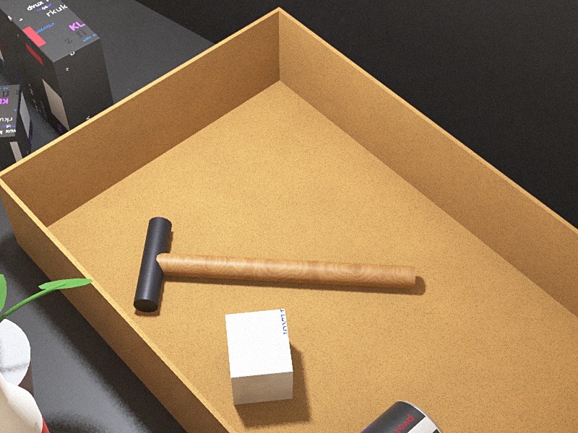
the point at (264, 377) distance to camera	94.7 cm.
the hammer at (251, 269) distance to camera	105.8 cm.
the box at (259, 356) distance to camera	95.2 cm.
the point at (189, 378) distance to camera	100.4 cm.
